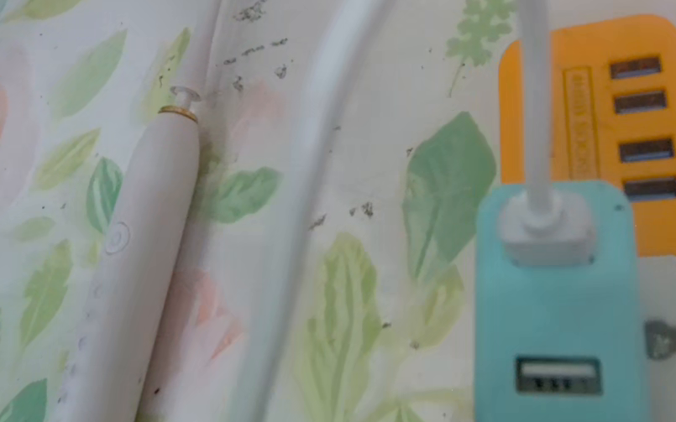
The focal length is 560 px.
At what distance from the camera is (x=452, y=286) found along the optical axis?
0.172 m

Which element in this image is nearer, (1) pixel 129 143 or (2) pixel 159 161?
(2) pixel 159 161

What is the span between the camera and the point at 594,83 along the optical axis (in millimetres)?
136

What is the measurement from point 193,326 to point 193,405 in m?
0.024

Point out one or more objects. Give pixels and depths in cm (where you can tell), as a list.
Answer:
- toothbrush (134, 289): 20.9 cm
- teal adapter (556, 330)
- white cable (310, 147)

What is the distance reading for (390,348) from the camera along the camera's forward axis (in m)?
0.177

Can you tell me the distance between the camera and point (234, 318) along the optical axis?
20.8cm

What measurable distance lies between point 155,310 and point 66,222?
0.075 m

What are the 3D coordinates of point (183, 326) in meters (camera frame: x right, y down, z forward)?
(-0.051, 0.036, 0.218)

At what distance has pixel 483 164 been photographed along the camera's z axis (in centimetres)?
17.8

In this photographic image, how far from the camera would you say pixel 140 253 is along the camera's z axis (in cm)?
21.3

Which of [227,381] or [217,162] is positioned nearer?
[227,381]

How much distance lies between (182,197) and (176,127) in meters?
0.025

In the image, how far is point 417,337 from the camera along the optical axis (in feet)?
0.569

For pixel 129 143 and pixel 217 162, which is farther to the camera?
pixel 129 143

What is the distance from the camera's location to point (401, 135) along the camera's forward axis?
0.640ft

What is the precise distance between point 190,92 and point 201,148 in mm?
22

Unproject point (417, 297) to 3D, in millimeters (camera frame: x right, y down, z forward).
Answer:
(26, 24, 177)
